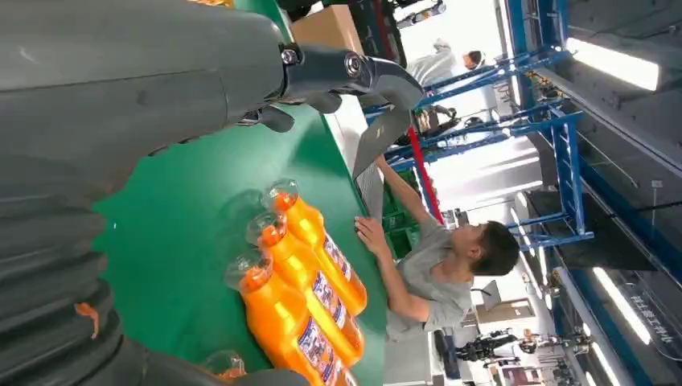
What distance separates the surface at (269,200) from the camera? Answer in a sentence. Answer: Looking through the camera, the surface at (269,200) is about 52.6 centimeters away.
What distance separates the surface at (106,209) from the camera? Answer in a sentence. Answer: Looking through the camera, the surface at (106,209) is about 29.5 centimeters away.
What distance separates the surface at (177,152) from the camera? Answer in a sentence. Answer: Looking through the camera, the surface at (177,152) is about 39.6 centimeters away.
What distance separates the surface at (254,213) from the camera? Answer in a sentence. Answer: Looking through the camera, the surface at (254,213) is about 50.3 centimeters away.
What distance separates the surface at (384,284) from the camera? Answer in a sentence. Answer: Looking through the camera, the surface at (384,284) is about 105.4 centimeters away.
